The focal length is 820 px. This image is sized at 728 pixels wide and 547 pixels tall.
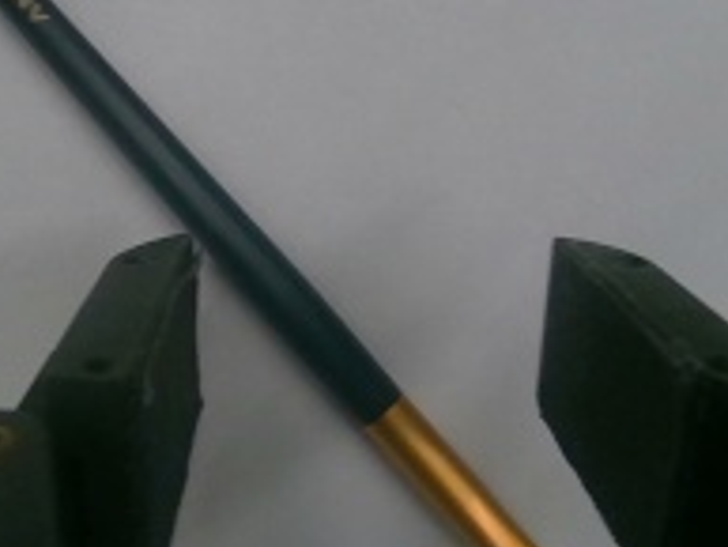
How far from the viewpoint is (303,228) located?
0.12 m

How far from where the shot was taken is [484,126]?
131 millimetres

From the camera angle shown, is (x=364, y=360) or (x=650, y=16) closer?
(x=364, y=360)

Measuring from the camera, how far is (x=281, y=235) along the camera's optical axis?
0.12 meters

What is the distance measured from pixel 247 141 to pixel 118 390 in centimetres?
6.1

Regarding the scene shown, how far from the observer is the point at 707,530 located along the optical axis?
0.08 m

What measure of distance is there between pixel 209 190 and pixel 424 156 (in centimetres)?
3.4

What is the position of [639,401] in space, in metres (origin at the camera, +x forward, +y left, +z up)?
(0.081, -0.026, -0.012)

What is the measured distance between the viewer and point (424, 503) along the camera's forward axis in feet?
0.40

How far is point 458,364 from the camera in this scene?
4.95 inches

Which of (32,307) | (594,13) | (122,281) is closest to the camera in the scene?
(122,281)

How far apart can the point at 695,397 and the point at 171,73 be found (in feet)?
0.28

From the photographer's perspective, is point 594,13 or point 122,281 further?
point 594,13

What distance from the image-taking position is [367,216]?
0.410 ft

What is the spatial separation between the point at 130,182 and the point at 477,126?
5.4cm

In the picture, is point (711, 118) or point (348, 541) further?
point (711, 118)

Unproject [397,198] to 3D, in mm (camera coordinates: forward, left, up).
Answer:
(126, -5, 11)

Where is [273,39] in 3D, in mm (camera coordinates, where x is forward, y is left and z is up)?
(124, 14, 35)

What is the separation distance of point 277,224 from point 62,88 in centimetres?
3.7

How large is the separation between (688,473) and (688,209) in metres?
0.07

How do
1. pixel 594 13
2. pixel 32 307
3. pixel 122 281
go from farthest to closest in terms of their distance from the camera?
pixel 594 13
pixel 32 307
pixel 122 281

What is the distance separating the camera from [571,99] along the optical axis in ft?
0.44

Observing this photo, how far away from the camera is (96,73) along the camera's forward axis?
11.4 centimetres
